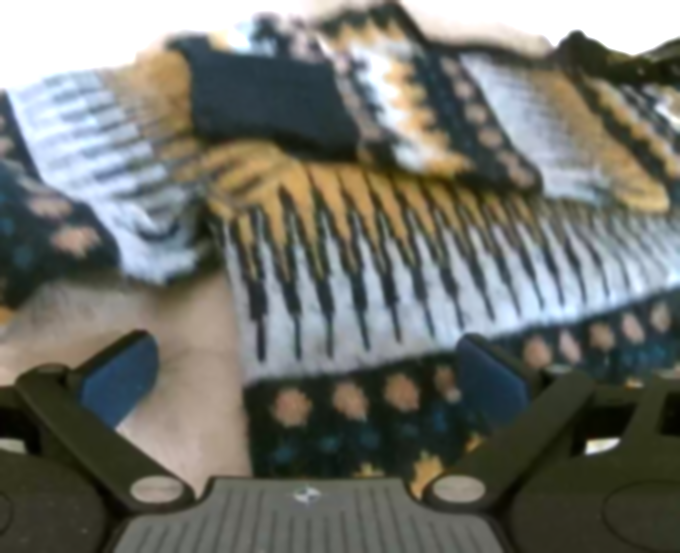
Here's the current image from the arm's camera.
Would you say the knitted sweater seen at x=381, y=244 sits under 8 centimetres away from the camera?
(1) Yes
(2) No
(2) No
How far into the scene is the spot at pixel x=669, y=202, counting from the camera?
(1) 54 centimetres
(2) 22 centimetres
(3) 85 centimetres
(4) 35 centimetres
(2) 22 centimetres
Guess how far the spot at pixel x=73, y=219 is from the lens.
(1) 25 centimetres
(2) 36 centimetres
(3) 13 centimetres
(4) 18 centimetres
(3) 13 centimetres
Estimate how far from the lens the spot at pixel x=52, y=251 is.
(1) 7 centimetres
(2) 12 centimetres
(2) 12 centimetres
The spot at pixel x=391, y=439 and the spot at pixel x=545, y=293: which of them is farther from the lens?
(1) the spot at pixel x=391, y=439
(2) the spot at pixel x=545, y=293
(2) the spot at pixel x=545, y=293
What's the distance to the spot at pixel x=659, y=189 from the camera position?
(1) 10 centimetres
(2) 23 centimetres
(2) 23 centimetres
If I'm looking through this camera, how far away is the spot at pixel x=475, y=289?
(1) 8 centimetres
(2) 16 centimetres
(2) 16 centimetres
